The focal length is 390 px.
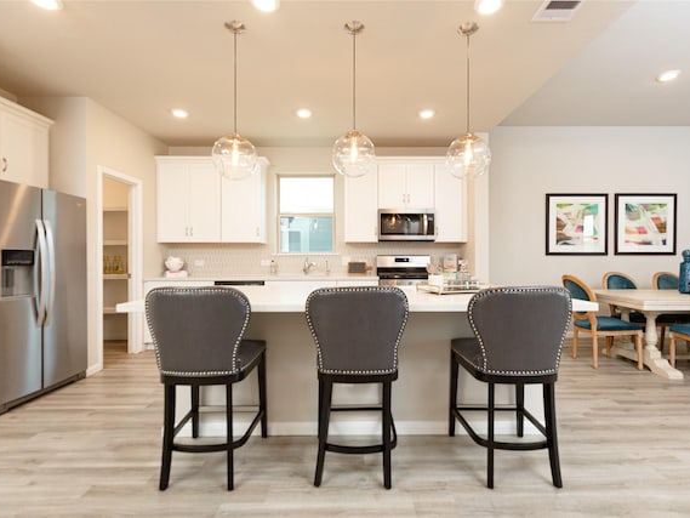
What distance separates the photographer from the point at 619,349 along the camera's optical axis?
413 cm

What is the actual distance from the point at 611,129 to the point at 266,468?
5.82 meters

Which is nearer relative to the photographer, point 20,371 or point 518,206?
point 20,371

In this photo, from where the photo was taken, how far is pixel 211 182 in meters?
5.02

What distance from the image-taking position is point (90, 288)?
3.78m

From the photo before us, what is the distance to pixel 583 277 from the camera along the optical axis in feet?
17.0

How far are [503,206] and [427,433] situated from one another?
371 centimetres

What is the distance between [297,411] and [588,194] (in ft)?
15.9

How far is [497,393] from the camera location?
240 centimetres

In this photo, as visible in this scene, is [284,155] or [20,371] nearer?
[20,371]

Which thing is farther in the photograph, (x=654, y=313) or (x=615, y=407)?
(x=654, y=313)

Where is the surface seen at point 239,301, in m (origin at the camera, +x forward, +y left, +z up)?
(1.79, 0.48, -0.19)

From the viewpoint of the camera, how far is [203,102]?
12.7 ft

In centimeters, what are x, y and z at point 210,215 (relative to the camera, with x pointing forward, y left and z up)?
(504, 170, 55)

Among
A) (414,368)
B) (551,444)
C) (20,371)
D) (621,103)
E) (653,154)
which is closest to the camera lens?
(551,444)

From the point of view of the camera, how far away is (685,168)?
516 centimetres

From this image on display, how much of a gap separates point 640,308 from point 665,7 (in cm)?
241

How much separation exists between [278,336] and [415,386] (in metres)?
0.90

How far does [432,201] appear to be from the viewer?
4.99 m

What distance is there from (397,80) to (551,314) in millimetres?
2426

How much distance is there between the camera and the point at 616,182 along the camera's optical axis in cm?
516

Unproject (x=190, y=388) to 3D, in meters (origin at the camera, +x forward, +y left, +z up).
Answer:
(2.34, 0.91, -0.76)

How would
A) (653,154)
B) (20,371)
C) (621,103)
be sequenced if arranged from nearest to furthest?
(20,371) → (621,103) → (653,154)
